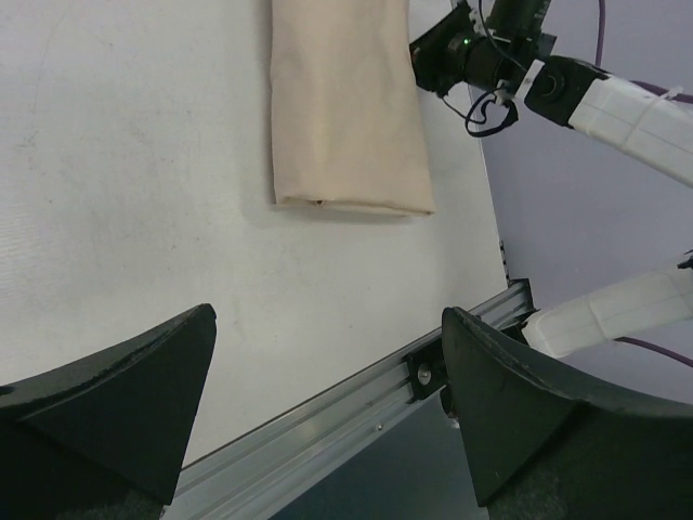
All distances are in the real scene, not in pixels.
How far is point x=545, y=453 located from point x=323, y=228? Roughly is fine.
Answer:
It's about 44 cm.
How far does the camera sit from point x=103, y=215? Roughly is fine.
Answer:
34 cm from the camera.
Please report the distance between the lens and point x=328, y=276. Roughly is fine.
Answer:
It's roughly 50 cm from the lens.
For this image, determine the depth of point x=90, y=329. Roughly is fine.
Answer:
33 cm.
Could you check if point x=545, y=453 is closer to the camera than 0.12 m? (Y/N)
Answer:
Y
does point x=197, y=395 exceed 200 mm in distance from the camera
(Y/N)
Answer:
N
